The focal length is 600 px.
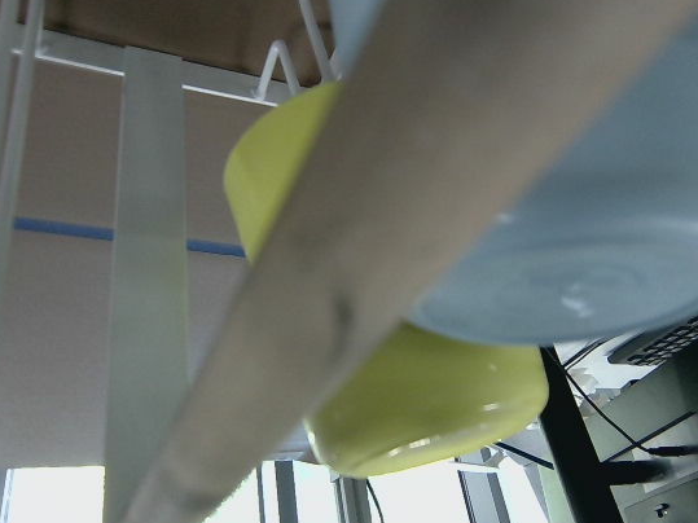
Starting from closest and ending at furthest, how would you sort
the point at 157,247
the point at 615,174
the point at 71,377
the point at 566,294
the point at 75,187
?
1. the point at 615,174
2. the point at 566,294
3. the point at 157,247
4. the point at 75,187
5. the point at 71,377

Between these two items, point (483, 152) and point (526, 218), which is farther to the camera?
point (526, 218)

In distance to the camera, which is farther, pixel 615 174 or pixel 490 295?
pixel 490 295

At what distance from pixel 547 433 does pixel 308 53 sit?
44.4 centimetres

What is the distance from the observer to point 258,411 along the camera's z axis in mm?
66

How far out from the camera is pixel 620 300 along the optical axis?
0.09 m

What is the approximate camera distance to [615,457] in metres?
0.58

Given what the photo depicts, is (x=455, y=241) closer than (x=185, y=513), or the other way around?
(x=455, y=241)

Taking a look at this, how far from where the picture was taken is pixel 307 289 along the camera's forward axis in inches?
2.18

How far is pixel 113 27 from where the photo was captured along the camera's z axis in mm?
213

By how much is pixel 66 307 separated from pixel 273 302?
1.131 feet

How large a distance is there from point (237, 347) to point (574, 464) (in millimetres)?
543

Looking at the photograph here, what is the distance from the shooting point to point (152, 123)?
205mm

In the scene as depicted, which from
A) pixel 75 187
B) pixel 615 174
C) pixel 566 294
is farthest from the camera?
pixel 75 187

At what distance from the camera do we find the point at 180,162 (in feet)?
0.66

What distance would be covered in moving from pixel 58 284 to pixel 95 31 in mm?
174

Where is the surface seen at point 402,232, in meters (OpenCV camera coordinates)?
(0.004, -0.002, 0.049)

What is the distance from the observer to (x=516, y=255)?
0.07m

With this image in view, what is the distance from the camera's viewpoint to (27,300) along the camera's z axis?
0.35 meters

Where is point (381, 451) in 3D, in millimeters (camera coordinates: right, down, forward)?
(6, 38, 120)

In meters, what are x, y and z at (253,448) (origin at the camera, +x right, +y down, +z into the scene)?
(-0.012, 0.023, 0.073)

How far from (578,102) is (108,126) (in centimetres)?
24.5
